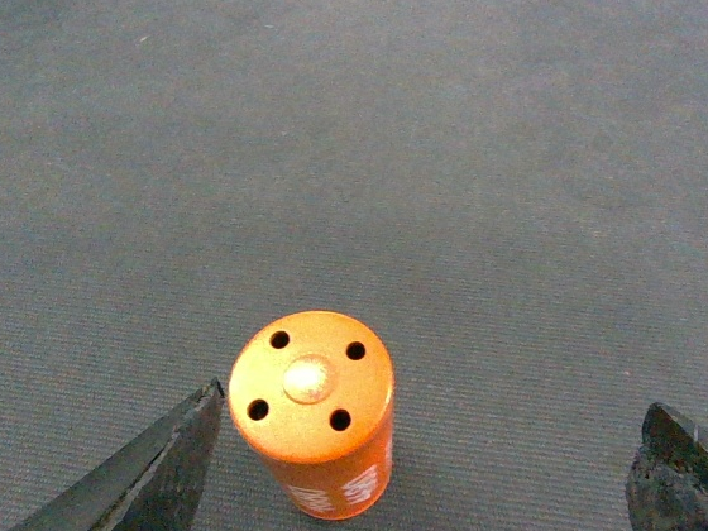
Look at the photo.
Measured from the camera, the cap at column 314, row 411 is 133 millimeters away.
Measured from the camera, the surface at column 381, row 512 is 191 millimeters away.
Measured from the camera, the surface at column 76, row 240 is 288 millimeters away.
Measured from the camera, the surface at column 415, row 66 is 397 millimeters away.
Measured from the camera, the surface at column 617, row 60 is 396 millimeters away.
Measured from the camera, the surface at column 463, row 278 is 261 millimeters away.
